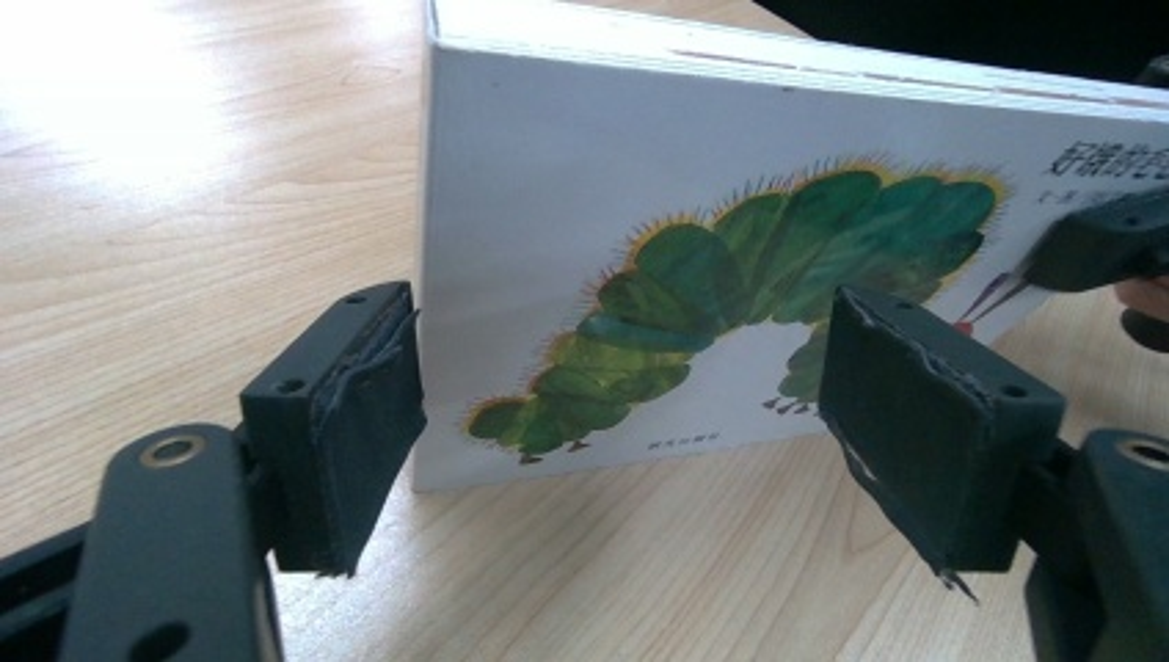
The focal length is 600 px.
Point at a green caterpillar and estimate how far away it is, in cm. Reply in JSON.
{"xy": [869, 227], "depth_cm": 12.6}
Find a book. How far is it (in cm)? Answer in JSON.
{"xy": [687, 172], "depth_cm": 9.1}
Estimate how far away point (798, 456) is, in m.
0.206
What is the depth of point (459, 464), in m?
0.159
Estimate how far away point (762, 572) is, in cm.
17.6
